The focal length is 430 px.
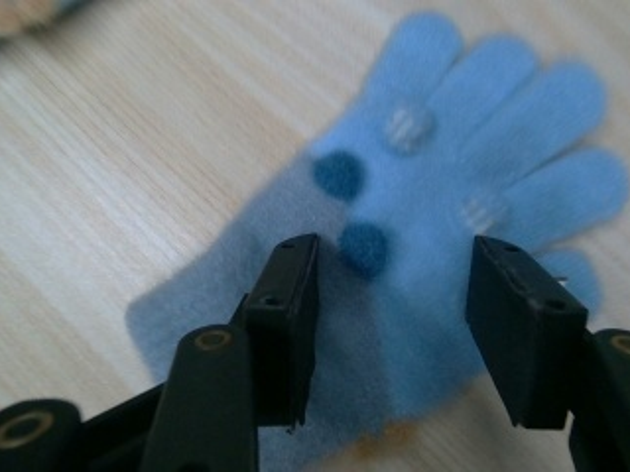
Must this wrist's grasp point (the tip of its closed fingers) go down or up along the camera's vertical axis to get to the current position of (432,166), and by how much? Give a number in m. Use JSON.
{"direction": "up", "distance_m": 0.024}

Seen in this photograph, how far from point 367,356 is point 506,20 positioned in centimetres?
10.0

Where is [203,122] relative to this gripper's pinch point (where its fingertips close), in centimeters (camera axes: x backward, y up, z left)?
(-1.2, 3.8, 4.9)

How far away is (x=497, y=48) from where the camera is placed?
0.11 metres

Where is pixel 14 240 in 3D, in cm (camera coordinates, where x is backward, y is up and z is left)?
(-12.6, -0.1, 8.3)

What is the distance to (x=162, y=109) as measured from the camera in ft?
0.41

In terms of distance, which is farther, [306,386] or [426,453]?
[426,453]

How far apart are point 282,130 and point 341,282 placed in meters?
0.05

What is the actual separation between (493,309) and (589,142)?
0.07 metres

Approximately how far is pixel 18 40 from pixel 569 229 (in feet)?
0.54

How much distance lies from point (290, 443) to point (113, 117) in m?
0.10

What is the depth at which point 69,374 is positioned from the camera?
0.395ft

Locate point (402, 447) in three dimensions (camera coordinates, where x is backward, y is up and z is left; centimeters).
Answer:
(-10.8, -5.4, -2.3)

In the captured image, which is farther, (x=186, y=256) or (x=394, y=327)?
(x=186, y=256)

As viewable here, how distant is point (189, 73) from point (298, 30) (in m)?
0.03

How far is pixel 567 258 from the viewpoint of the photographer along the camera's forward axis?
0.341 feet

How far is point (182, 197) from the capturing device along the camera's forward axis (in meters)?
0.12

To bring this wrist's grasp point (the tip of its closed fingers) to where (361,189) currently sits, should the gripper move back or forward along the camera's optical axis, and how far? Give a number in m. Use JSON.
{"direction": "back", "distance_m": 0.021}

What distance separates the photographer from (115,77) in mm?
127

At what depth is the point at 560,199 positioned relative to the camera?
0.10 meters

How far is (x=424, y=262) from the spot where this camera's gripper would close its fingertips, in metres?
0.03

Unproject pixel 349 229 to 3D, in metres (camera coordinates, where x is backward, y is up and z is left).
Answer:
(-0.088, 0.001, -0.007)

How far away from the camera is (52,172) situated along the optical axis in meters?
0.13

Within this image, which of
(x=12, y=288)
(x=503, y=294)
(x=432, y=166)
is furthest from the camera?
(x=12, y=288)

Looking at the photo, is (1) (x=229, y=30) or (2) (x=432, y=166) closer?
(2) (x=432, y=166)

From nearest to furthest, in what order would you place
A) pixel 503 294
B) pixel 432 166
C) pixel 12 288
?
pixel 503 294 < pixel 432 166 < pixel 12 288

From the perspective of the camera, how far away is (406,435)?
107 millimetres
